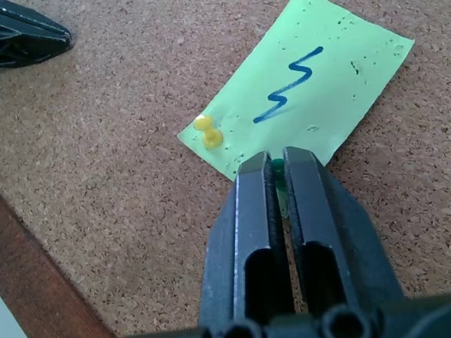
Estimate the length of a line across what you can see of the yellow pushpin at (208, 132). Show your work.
True size ≈ 1.5 cm
Edge pixels: (199, 115), (216, 146)
Size in pixels = sqrt((216 - 199)^2 + (146 - 115)^2) = 35 px
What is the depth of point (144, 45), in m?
0.160
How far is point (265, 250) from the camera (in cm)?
6.4
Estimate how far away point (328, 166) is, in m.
0.122
